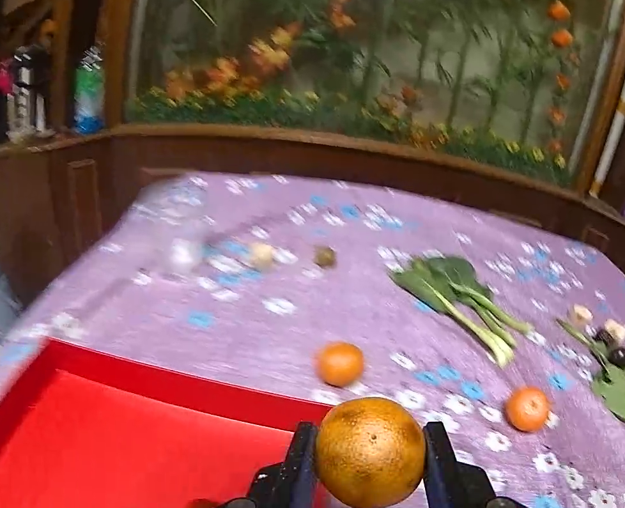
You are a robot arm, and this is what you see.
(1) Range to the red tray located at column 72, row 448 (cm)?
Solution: ~20.6 centimeters
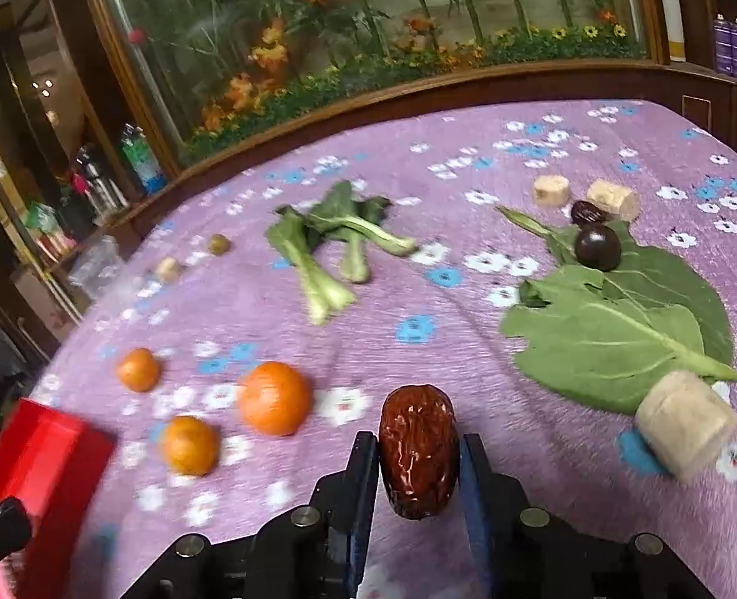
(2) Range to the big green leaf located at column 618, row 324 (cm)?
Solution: ~14.3 centimeters
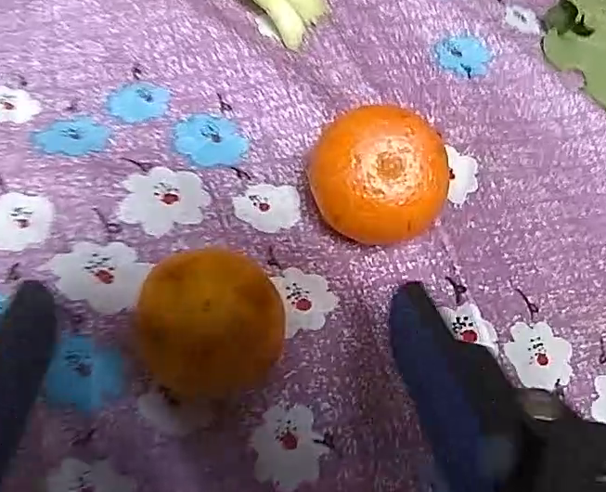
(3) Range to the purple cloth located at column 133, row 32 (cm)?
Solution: ~18.0 centimeters
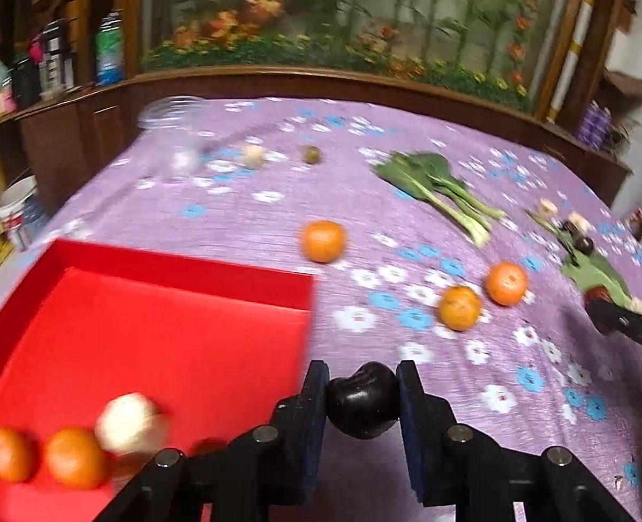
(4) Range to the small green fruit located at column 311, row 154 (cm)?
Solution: ~39.2 centimeters
